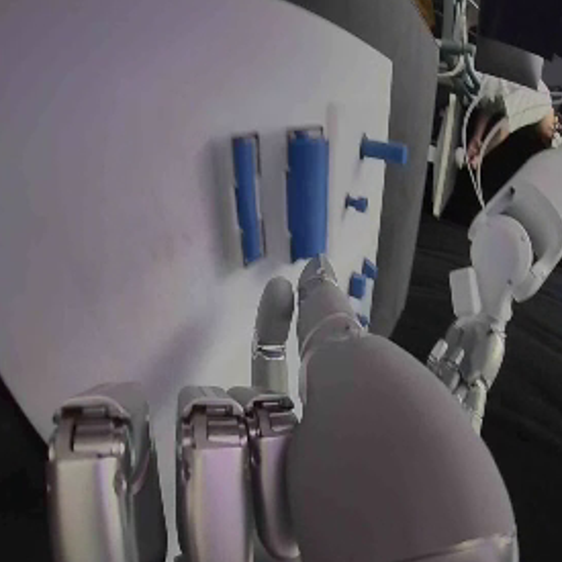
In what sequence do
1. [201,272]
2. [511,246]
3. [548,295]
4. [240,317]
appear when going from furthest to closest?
[548,295]
[511,246]
[240,317]
[201,272]

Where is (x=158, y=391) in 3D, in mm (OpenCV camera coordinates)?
(-61, 41, 124)

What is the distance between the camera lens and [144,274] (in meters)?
0.111

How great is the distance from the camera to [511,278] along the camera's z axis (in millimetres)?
264

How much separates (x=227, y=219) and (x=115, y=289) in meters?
0.064

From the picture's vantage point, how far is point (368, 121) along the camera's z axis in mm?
264

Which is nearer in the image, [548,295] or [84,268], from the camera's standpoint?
[84,268]

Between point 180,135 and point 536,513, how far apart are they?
3.683ft

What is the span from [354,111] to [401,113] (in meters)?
0.196

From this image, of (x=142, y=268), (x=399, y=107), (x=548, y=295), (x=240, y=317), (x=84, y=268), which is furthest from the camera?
(x=548, y=295)

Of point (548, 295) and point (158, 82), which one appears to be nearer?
point (158, 82)

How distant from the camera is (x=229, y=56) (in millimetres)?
124

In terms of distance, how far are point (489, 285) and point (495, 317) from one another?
3.7cm

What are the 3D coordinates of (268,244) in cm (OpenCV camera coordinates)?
(-0.8, -1.9, 17.6)

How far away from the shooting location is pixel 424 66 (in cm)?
44.0

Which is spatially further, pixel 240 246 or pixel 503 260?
pixel 503 260

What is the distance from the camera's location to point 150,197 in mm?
108

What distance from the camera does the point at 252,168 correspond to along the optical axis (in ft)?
0.462

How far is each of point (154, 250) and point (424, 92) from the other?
0.576 meters

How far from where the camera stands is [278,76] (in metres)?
0.153

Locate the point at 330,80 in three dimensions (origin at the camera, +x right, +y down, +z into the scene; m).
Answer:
(0.034, -0.125, 0.194)

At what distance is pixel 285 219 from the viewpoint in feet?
0.602

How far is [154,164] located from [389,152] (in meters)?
0.203
